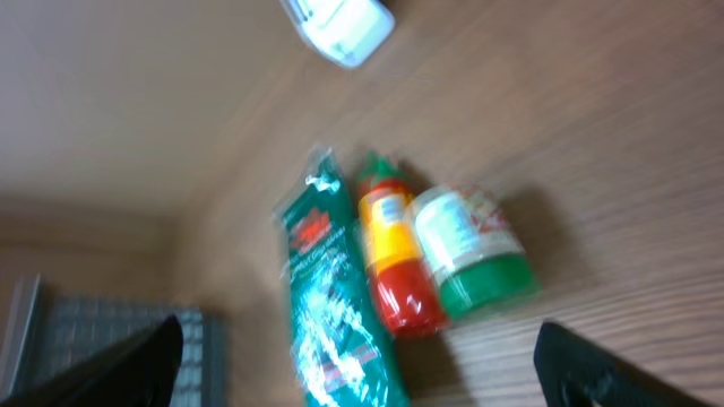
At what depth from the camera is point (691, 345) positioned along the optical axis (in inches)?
7.99

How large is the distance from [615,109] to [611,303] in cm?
13.2

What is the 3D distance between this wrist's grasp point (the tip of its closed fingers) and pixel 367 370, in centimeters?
24.2

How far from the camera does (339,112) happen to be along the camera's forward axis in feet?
1.681

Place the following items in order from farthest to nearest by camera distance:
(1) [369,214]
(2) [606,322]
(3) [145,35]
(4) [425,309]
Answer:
(3) [145,35], (1) [369,214], (4) [425,309], (2) [606,322]

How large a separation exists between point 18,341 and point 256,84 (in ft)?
1.688

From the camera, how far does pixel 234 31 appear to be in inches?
23.18

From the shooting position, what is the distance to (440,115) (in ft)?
1.220

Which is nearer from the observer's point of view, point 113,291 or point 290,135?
point 290,135

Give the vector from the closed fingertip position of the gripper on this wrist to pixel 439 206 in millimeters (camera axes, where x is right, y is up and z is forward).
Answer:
(59, 32, 174)

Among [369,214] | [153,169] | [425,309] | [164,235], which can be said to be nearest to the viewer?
[425,309]

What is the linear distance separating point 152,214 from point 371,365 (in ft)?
2.987

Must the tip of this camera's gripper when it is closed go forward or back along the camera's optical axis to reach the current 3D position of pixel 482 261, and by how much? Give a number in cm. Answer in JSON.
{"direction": "forward", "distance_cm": 14.7}

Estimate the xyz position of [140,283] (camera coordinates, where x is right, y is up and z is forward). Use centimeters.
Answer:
(-56.6, -21.1, 94.7)

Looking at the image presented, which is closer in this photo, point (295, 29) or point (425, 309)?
point (425, 309)

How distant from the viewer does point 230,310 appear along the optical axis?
0.660m

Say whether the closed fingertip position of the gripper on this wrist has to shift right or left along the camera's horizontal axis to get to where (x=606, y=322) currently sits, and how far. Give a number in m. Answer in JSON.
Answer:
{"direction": "right", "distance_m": 0.160}

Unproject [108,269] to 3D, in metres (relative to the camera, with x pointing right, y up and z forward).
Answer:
(-0.631, -0.170, 0.916)

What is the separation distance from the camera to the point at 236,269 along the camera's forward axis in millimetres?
667

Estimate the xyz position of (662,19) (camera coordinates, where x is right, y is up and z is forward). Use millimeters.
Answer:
(202, 122, 242)

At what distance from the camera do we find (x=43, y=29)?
0.529 metres

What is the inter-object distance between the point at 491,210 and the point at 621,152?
9.3cm

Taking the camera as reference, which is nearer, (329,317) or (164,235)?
(329,317)

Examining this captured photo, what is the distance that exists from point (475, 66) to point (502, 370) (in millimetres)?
269

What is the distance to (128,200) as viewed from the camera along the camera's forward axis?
3.041 feet

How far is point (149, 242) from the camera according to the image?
100.8 cm

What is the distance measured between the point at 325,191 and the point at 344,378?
0.201 meters
